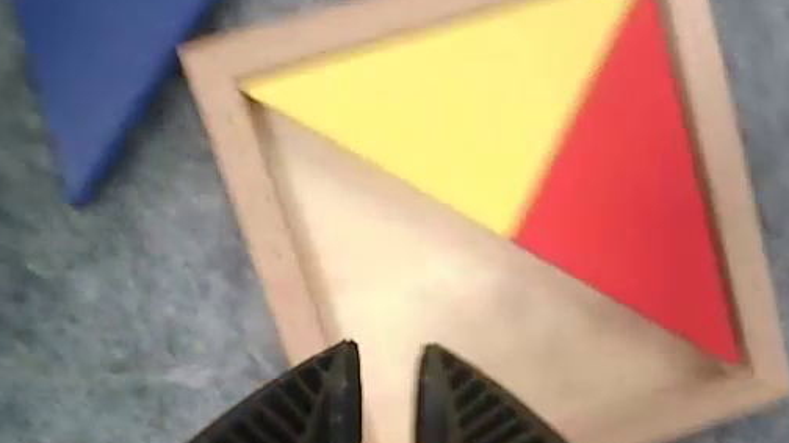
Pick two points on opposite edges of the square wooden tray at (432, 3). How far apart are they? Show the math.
Physical span ~ 12.0 cm
Opposite edges: (267, 298), (738, 137)
Span in the image = sqrt((738 - 267)**2 + (298 - 137)**2) = 498 px
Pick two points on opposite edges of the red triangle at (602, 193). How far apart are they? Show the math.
Physical span ~ 4.3 cm
Opposite edges: (528, 211), (694, 172)
Span in the image = sqrt((694 - 528)**2 + (211 - 172)**2) = 171 px
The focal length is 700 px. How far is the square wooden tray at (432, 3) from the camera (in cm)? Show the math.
Depth = focal length * physical span / span in the image = 700 * 12.0 / 498 = 16.9 cm
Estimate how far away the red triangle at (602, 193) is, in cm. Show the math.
Depth = focal length * physical span / span in the image = 700 * 4.3 / 171 = 17.6 cm
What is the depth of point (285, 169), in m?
0.164
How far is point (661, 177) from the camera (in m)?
0.172
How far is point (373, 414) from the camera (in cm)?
17.6
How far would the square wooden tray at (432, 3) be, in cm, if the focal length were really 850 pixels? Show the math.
Depth = focal length * physical span / span in the image = 850 * 12.0 / 498 = 20.5 cm
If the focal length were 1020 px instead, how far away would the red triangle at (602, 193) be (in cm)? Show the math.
Depth = focal length * physical span / span in the image = 1020 * 4.3 / 171 = 25.6 cm
